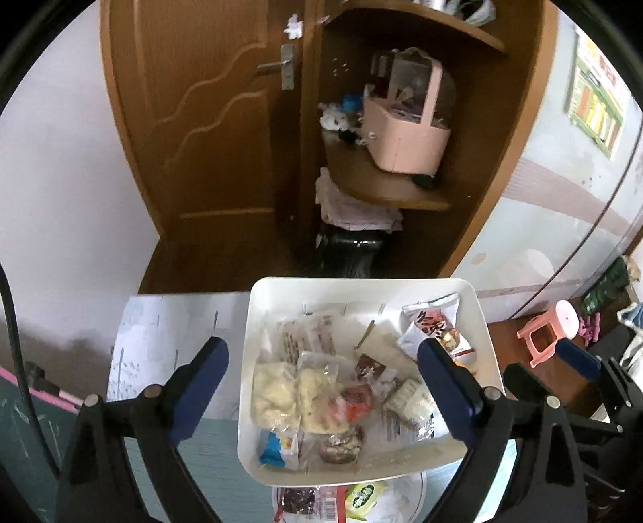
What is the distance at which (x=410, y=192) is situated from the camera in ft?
1.735

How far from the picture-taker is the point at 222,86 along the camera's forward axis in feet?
2.249

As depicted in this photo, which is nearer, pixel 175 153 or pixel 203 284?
pixel 175 153

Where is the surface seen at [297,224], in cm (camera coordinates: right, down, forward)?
(-12.0, -25.1, 128.7)

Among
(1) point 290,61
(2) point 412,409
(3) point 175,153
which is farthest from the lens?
(3) point 175,153

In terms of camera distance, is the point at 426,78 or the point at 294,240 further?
the point at 294,240

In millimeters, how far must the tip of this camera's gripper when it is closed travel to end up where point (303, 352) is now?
164

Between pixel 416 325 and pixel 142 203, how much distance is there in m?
1.336

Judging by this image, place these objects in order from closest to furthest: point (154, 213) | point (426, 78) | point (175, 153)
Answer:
point (426, 78) → point (175, 153) → point (154, 213)

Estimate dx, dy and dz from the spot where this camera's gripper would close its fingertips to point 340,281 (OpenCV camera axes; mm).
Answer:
(25, -24, 183)

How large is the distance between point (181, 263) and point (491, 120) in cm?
142.6

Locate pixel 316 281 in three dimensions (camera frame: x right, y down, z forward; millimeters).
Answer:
(-5, 12, 311)

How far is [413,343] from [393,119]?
1.500ft

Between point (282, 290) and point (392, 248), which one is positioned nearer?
point (282, 290)

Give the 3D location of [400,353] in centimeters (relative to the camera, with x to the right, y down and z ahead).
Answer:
(10.3, 10.3, 29.5)

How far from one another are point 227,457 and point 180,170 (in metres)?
1.146

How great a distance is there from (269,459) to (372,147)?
26.72 inches

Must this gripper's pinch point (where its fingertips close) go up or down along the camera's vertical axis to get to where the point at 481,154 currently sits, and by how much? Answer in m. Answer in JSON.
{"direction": "up", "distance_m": 0.279}

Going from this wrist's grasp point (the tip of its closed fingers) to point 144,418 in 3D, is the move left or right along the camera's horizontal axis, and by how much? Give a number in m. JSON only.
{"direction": "left", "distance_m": 0.054}

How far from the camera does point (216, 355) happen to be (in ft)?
0.322

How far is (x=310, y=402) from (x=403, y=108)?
27.37 inches

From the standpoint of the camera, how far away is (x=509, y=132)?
0.296 metres

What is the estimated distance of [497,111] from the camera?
30.5 cm

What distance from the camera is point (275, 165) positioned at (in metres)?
1.013

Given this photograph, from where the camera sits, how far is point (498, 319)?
3.498 feet

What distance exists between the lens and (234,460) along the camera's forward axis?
0.778 feet

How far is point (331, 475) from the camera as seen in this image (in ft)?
0.647
